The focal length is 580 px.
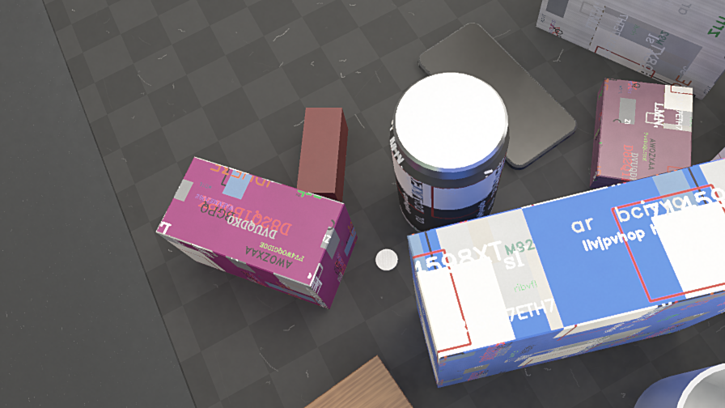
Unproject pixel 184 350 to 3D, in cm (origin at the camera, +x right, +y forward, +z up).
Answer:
(-14.5, 46.8, -11.8)

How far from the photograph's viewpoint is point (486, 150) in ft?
1.166

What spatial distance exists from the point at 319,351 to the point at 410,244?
0.665ft

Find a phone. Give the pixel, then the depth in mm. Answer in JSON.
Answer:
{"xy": [513, 83], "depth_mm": 513}

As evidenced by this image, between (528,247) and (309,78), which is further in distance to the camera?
(309,78)

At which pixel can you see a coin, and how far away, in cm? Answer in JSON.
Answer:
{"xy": [386, 260], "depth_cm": 47.4}

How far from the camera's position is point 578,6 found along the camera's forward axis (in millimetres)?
491

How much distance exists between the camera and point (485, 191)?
0.396 metres

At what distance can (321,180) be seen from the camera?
1.534 feet

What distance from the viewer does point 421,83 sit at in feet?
1.242

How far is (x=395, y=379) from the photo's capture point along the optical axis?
44.1 centimetres

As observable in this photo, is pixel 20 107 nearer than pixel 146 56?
No

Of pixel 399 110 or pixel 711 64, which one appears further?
pixel 711 64

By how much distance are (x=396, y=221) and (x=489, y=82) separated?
0.501 feet

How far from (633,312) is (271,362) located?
285 millimetres

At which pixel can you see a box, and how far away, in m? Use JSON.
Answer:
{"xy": [572, 274], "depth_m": 0.272}

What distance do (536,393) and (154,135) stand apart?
0.403 m

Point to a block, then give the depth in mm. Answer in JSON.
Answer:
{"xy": [324, 153], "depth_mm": 476}

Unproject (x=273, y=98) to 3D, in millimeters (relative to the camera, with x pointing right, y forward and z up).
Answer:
(-85, 547, 100)

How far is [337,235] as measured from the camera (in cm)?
42.0

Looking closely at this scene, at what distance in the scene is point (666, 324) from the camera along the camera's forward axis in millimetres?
353
